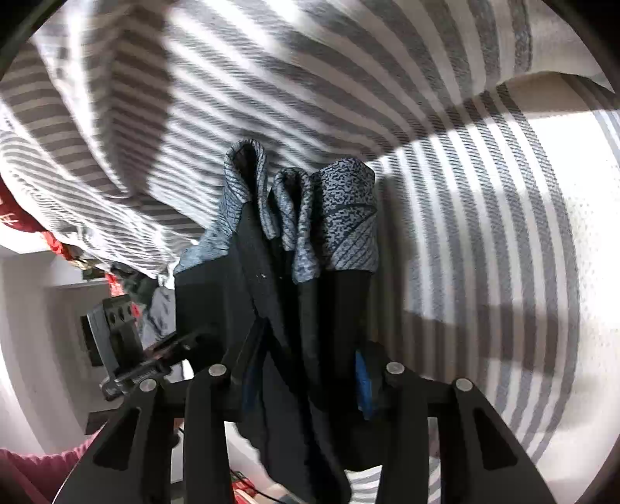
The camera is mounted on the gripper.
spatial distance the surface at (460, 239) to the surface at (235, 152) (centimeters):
12.5
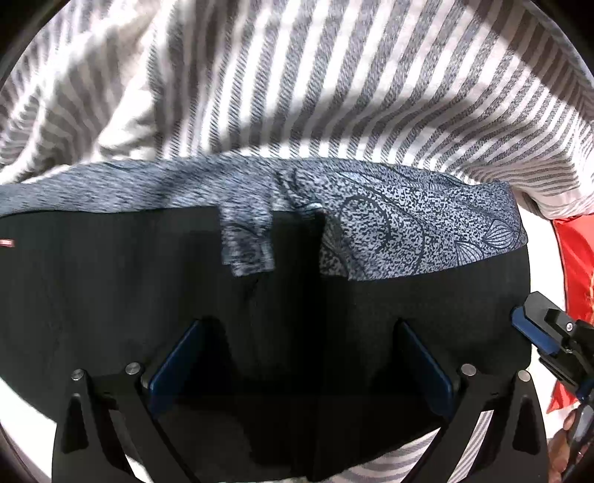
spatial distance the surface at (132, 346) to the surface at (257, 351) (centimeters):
8.0
